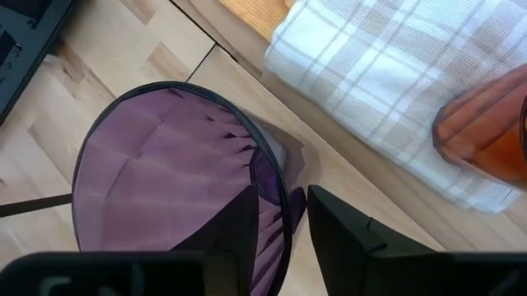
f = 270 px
Q: Range to the white checked cloth at pixel (381, 57)?
A: About 22.4 centimetres.
Q: How much lateral travel brings the tool tip in line with the white checked cloth at pixel (381, 57)?
A: Right: 9.2 centimetres.
